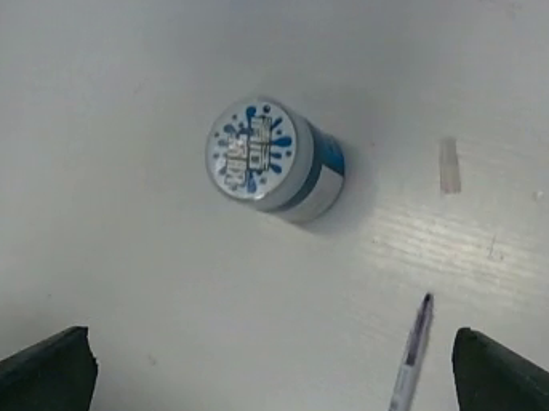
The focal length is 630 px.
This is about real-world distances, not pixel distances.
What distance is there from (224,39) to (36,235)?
0.757 ft

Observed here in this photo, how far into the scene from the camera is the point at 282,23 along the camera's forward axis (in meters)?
0.461

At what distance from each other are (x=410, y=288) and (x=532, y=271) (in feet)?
0.235

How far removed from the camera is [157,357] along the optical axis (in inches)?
18.07

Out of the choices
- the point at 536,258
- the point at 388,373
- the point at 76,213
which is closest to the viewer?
the point at 536,258

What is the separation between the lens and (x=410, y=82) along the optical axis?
407 mm

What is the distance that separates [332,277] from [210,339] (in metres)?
0.102

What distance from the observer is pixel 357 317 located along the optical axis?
39.3 cm

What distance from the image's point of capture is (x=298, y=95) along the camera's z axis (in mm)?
444

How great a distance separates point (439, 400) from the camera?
1.181 ft

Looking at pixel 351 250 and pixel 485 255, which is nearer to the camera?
pixel 485 255

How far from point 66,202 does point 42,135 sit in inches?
2.75

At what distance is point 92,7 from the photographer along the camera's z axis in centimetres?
55.4

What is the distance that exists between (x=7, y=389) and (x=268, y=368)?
1.060 feet

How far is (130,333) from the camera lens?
475 millimetres

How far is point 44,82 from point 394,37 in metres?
0.317

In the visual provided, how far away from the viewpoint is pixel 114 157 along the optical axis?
20.19 inches

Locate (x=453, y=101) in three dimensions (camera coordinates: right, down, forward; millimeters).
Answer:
(111, -64, 391)

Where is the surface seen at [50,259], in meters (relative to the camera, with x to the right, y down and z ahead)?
(-0.187, 0.046, 0.527)

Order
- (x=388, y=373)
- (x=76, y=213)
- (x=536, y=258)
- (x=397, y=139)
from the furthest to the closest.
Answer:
(x=76, y=213)
(x=397, y=139)
(x=388, y=373)
(x=536, y=258)

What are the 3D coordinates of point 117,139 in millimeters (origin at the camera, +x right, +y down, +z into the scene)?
(-125, -51, 514)

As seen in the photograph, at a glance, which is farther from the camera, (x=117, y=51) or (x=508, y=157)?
(x=117, y=51)

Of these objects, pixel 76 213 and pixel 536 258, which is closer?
pixel 536 258
